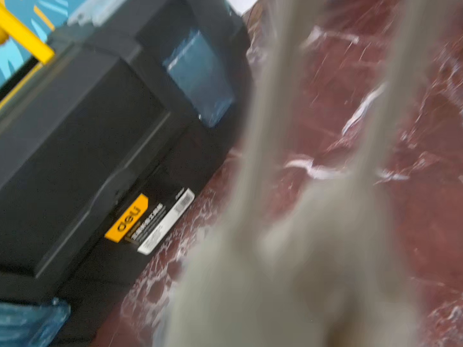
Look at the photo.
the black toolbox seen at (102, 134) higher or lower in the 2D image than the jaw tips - Higher.
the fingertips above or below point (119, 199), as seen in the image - Below.
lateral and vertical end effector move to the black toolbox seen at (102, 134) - Left by 10.4 cm / up by 3.8 cm.
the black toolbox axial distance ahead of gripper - 10.6 cm.
